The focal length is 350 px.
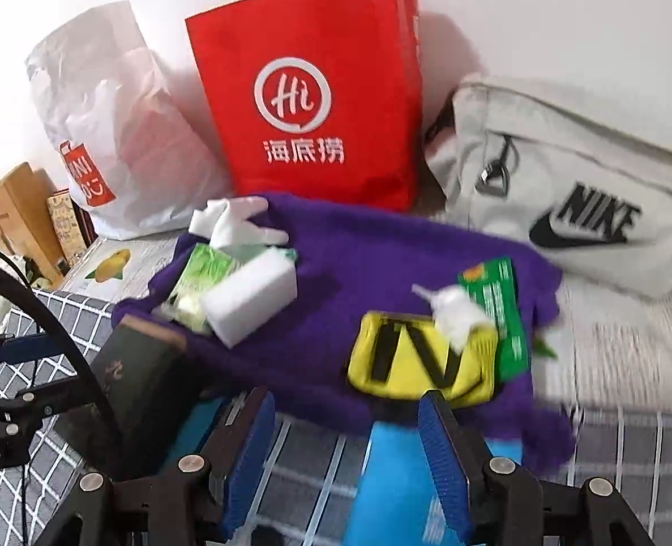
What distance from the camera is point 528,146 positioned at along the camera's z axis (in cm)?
27.8

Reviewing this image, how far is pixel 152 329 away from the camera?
241 millimetres

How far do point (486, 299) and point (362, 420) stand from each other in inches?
6.00

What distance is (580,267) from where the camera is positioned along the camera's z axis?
291 mm

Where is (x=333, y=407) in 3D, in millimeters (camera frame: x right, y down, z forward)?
(-2, 85, 210)

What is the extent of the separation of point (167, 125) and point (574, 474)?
0.534 m

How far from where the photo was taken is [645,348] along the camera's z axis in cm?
23.2

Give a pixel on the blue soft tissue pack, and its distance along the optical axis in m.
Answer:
[397,535], 0.129 m

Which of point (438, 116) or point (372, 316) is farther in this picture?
point (438, 116)

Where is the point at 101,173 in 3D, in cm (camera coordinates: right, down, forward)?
(-28.6, -12.9, 34.4)

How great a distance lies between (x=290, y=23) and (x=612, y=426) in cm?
43.9

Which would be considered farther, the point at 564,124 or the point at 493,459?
the point at 564,124

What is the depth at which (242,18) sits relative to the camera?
0.898ft

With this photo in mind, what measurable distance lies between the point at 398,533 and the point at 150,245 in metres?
0.459

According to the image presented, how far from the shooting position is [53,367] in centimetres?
29.9

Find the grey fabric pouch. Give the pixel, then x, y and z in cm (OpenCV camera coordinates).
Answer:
(583, 184), at (22.9, -9.0, 25.9)

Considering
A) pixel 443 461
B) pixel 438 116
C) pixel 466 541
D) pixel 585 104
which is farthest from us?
pixel 438 116

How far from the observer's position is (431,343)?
0.240 metres

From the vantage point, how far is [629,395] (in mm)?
204
